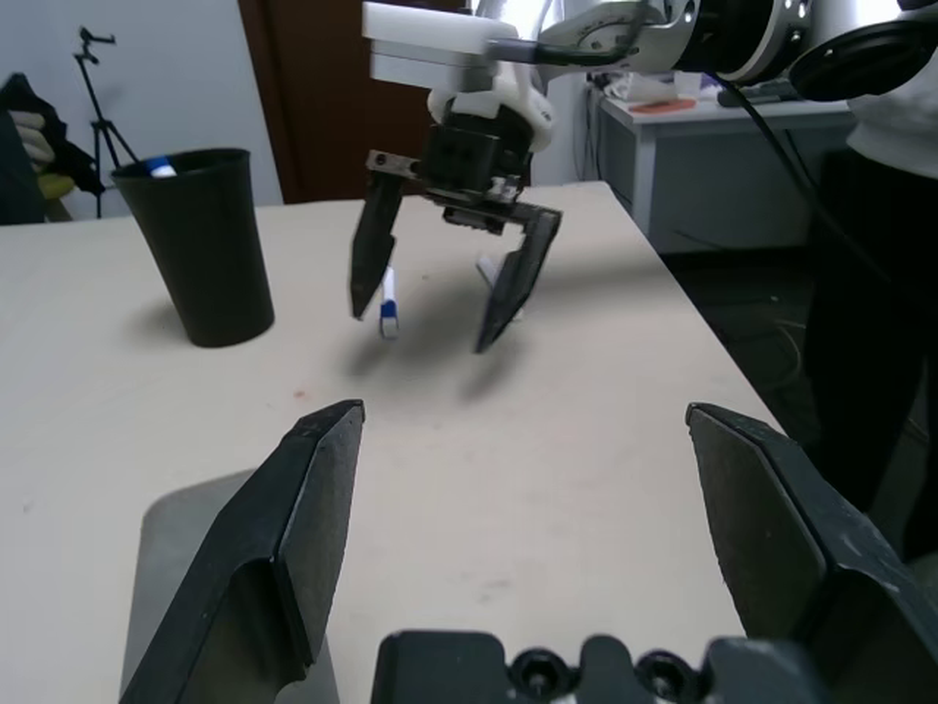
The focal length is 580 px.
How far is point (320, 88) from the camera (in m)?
2.08
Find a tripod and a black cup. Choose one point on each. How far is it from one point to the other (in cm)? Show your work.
Tripod: pixel (103, 128), depth ≈ 205.8 cm
Black cup: pixel (194, 213), depth ≈ 33.6 cm
Offset across the image ≈ 138.3 cm
Depth offset = 205.8 - 33.6 = 172.2 cm
Straight-line distance = √(offset across the image² + depth offset²) = √(138.3² + 172.2²) = 220.9 cm
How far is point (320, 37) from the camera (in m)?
1.99
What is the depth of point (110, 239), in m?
0.64
